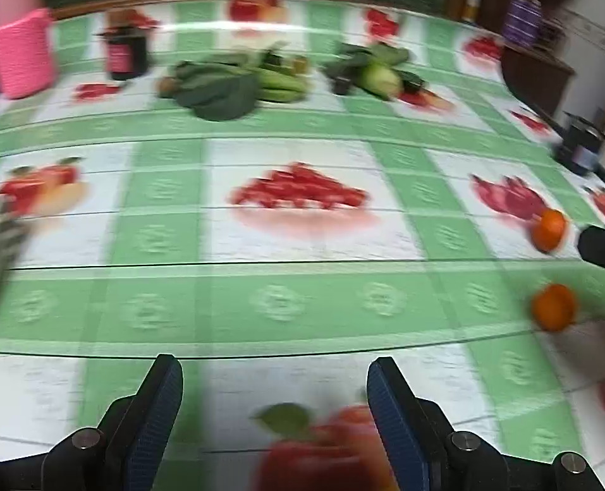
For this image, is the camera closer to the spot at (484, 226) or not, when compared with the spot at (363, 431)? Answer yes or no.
No

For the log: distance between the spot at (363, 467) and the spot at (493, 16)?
~177.9 cm

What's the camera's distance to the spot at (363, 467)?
~14.2 cm

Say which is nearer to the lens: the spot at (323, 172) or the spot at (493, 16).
The spot at (323, 172)

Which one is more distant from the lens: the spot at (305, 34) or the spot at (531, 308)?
The spot at (305, 34)

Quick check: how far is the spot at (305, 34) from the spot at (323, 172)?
~35.8 cm

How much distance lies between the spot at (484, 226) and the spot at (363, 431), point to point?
~19.4 cm

